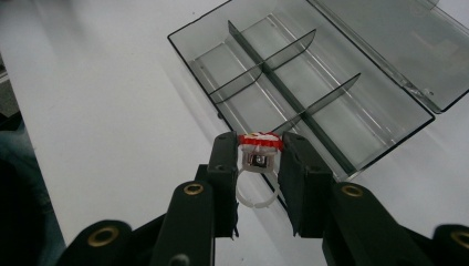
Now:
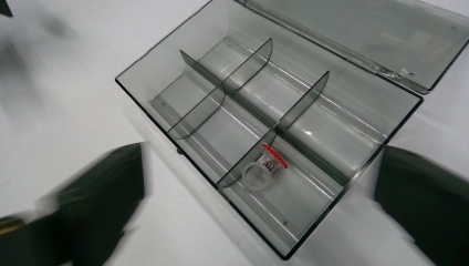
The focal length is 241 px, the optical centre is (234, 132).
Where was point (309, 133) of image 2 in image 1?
[328, 123]
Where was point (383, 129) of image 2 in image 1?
[393, 134]
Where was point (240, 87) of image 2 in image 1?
[276, 67]
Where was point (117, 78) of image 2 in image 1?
[169, 36]
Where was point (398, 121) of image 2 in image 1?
[407, 130]
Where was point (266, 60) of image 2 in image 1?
[304, 48]
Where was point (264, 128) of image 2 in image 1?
[292, 110]
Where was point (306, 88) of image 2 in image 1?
[336, 83]
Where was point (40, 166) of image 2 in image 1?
[80, 100]
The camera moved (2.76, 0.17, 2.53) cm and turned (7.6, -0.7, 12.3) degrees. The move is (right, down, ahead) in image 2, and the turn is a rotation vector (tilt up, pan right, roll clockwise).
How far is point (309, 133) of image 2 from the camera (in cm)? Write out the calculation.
Match in image 1: (328, 123)
Lens distortion: small
With the camera's turn undone = (328, 123) rotated by (-7.6, 0.7, -12.3) degrees = (331, 135)
Disparity in x = 331 - 309 = 22 px
Pixels from centre = 331 - 234 = 97 px
Depth = (focal length × move right - pixels from centre × move ahead) / disparity = (241 × 2.76 - 97 × 2.53) / 22 = (665.16 - 245.41) / 22 = 419.75 / 22 = 19.1 cm
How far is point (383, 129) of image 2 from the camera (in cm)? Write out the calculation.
Match in image 1: (393, 134)
Lens distortion: small
With the camera's turn undone = (393, 134) rotated by (-7.6, 0.7, -12.3) degrees = (397, 131)
Disparity in x = 397 - 383 = 14 px
Pixels from centre = 397 - 234 = 163 px
Depth = (focal length × move right - pixels from centre × move ahead) / disparity = (241 × 2.76 - 163 × 2.53) / 14 = (665.16 - 412.39) / 14 = 252.77 / 14 = 18.1 cm
